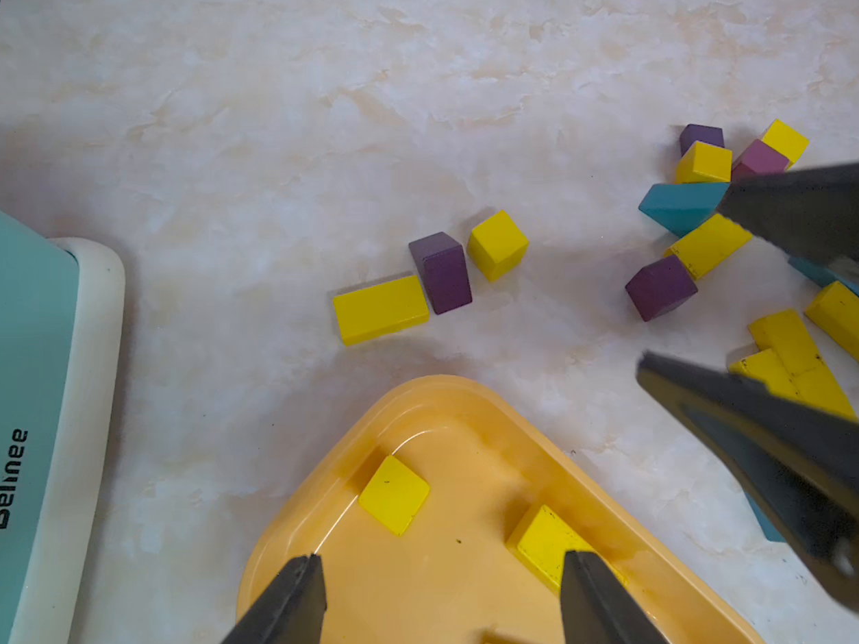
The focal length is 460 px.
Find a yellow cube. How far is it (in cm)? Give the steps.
Location: (394, 495)
Opposite edges: (370, 478), (417, 511)
Span in the image = sqrt((417 - 370)^2 + (511 - 478)^2) = 57 px
Real span: about 3.0 cm
Distance = focal length * real span / span in the image = 460 * 3.0 / 57 = 24.2 cm
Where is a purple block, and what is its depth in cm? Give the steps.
Location: (440, 255)
Opposite edges: (431, 235), (457, 307)
Span in the image = sqrt((457 - 431)^2 + (307 - 235)^2) = 77 px
Real span: about 5.1 cm
Distance = focal length * real span / span in the image = 460 * 5.1 / 77 = 30.5 cm
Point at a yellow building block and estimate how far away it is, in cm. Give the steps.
Location: (499, 244)
Opposite edges: (480, 224), (513, 266)
Span in the image = sqrt((513 - 480)^2 + (266 - 224)^2) = 53 px
Real span: about 3.6 cm
Distance = focal length * real span / span in the image = 460 * 3.6 / 53 = 31.2 cm
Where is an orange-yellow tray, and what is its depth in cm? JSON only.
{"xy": [427, 592], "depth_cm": 26.3}
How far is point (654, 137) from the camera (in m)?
0.394
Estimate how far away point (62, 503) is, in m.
0.239
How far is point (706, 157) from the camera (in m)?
0.353
